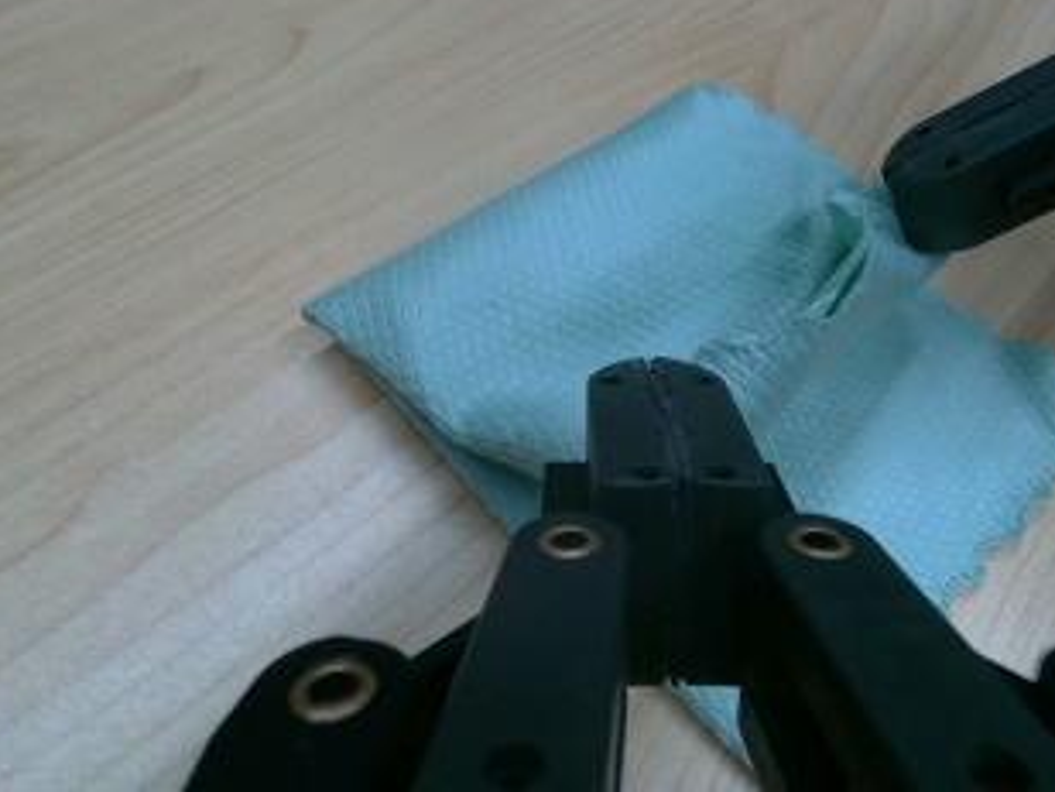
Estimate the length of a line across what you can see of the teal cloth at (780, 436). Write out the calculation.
Actual size ~ 12.9 cm
Edges: (507, 195), (957, 592)
Apparent size = sqrt((957 - 507)**2 + (592 - 195)**2) = 600 px
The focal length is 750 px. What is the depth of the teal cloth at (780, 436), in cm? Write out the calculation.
Distance = focal length * actual size / apparent size = 750 * 12.9 / 600 = 16.1 cm
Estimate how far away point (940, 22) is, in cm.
28.0
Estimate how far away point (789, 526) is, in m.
0.074
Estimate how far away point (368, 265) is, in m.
0.175
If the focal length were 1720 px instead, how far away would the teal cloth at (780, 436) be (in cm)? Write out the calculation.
Distance = focal length * actual size / apparent size = 1720 * 12.9 / 600 = 37.0 cm
